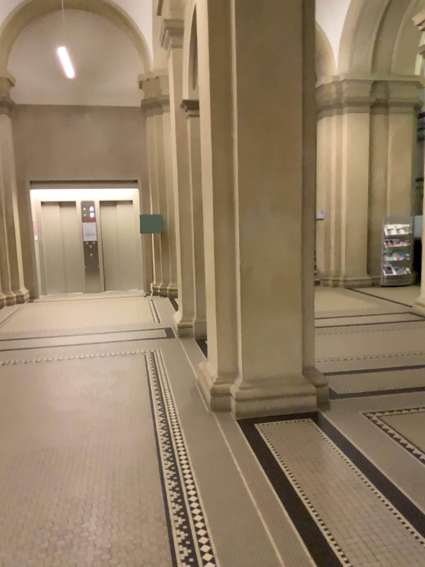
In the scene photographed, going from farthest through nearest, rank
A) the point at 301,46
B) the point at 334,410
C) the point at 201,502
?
the point at 334,410 > the point at 301,46 > the point at 201,502

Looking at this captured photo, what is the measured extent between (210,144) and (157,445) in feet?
8.01

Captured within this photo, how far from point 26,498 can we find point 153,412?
53.8 inches

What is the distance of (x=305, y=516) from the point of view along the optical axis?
255 cm

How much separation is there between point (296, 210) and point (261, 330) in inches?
40.9

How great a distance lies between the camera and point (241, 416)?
3828mm

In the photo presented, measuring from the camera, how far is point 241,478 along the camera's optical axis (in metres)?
2.94

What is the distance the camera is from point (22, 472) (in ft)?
10.1

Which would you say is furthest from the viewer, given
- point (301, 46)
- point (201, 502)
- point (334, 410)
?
point (334, 410)

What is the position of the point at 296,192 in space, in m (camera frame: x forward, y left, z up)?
(3.83, -0.70, 0.70)

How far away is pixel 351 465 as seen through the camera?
120 inches

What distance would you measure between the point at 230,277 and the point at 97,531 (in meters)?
2.13

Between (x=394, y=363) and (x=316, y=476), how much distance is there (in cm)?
229

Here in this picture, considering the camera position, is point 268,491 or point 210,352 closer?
point 268,491

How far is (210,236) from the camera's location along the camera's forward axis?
402 cm

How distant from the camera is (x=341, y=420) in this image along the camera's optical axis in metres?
3.73

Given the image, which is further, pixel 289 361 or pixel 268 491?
pixel 289 361

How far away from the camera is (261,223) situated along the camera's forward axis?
3811 mm

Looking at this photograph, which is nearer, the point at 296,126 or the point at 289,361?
the point at 296,126

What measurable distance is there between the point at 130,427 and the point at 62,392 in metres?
1.12

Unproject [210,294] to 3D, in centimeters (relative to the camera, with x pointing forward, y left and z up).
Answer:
(411, 1, -15)

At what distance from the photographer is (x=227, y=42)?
3.72 metres

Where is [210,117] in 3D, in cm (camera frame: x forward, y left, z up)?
(391, 1, 134)
